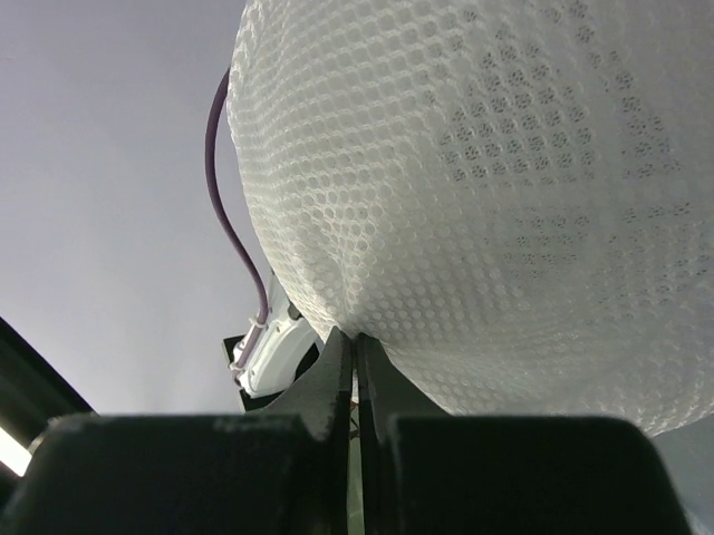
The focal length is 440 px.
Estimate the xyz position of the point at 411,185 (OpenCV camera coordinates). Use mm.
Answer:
(13, -22, 110)

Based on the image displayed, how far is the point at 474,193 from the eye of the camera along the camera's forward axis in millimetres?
108

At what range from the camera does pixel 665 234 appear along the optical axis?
105 millimetres

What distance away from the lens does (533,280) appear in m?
0.117

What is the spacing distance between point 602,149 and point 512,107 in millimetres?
24

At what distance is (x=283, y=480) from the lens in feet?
0.120

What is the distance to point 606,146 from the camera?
0.099 m

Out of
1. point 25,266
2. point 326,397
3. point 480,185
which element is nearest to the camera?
point 326,397

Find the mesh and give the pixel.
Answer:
(502, 190)

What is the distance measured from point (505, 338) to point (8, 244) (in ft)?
2.577

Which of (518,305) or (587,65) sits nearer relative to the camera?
(587,65)

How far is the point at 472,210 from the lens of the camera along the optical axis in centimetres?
11.0

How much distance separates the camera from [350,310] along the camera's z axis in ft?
0.424

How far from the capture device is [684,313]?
0.111m

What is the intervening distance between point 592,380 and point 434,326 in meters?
0.048

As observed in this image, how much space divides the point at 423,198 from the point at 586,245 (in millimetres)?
43

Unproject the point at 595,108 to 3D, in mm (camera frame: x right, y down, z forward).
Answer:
(52, -36, 95)

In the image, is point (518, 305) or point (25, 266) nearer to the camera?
point (518, 305)
